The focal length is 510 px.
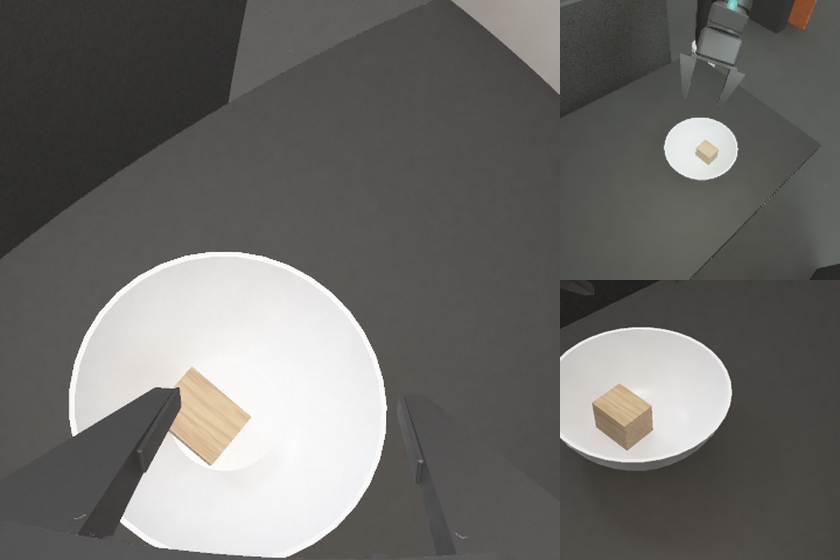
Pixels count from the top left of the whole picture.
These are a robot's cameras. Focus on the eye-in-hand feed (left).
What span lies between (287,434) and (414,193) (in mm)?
220

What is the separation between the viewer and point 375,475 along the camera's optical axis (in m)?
0.31

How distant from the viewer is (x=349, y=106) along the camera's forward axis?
0.42 meters

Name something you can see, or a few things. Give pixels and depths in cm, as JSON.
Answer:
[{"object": "bowl", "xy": [265, 370], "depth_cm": 32.1}, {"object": "block", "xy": [205, 418], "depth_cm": 26.9}]

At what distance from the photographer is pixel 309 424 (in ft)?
1.00

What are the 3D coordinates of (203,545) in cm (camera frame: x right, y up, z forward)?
(-4.3, -13.8, 23.9)

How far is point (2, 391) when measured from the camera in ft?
0.95

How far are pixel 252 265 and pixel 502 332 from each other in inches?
8.24

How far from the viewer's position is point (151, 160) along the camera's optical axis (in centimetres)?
36.9

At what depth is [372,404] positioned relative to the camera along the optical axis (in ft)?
0.91

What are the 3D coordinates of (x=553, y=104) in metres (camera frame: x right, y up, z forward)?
(0.307, 0.202, 0.493)

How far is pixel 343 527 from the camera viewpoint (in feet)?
0.97

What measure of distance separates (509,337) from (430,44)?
1.058 ft

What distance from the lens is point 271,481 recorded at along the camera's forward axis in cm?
29.1

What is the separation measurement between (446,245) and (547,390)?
0.472 feet
